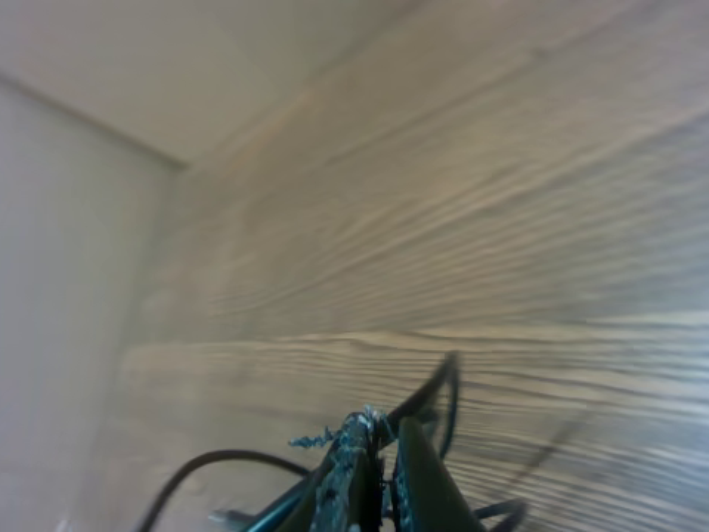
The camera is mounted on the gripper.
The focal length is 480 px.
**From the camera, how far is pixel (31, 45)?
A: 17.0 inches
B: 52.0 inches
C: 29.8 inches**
C

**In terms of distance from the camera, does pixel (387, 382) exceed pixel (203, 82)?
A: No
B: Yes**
A

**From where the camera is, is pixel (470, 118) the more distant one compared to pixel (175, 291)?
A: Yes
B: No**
B

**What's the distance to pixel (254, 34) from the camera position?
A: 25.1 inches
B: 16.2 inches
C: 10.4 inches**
A

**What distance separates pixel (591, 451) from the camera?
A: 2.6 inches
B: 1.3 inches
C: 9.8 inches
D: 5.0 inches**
C

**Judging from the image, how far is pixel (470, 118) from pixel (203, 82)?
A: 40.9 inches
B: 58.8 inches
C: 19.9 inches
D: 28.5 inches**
C

